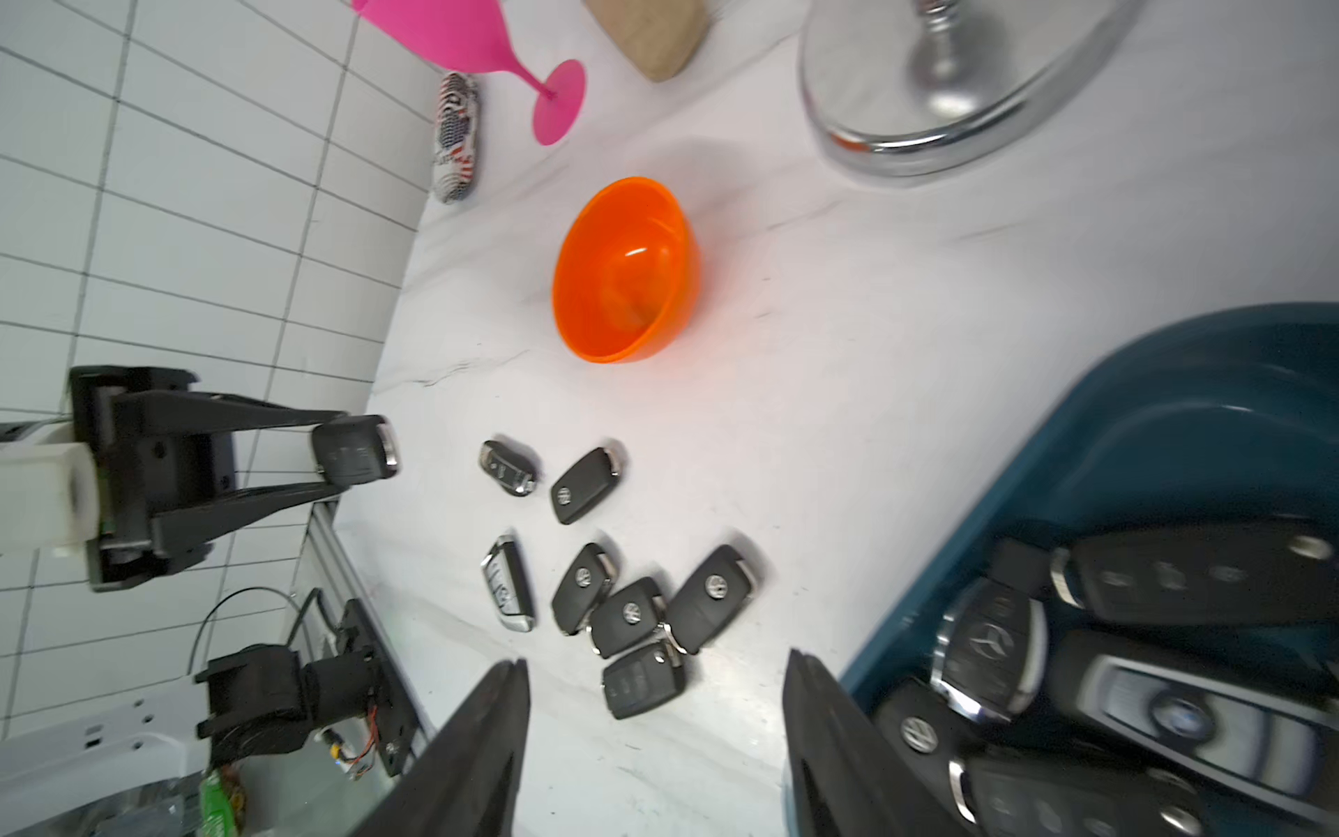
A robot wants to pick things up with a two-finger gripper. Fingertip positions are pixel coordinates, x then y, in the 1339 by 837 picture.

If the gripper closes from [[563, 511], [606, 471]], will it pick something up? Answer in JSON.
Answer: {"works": false, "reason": "finger_hits_object"}

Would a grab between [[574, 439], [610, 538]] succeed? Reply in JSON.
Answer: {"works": true}

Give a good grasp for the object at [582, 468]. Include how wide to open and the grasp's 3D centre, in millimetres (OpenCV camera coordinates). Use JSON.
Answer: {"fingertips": [[578, 454], [604, 519]], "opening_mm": 55, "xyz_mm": [-46, 49, 362]}

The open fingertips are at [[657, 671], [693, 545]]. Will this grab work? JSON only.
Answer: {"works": false, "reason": "finger_hits_object"}

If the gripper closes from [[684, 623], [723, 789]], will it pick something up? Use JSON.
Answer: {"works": false, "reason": "finger_hits_object"}

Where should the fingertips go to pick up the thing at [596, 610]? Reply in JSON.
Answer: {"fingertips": [[640, 566], [670, 721]]}

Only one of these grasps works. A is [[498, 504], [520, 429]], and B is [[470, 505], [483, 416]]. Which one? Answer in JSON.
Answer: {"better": "A", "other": "misses"}

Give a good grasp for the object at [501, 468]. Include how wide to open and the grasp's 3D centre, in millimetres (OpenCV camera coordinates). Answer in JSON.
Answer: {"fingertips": [[501, 495], [519, 441]], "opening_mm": 49, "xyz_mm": [-127, 42, 425]}

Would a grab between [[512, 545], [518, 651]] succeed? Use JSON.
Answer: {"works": false, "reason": "finger_hits_object"}

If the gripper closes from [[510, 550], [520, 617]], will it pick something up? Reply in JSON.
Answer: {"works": false, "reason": "too_narrow"}

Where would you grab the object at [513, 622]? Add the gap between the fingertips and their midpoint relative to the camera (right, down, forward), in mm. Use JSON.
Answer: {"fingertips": [[506, 528], [524, 641]], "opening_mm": 90, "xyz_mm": [-117, 132, 405]}

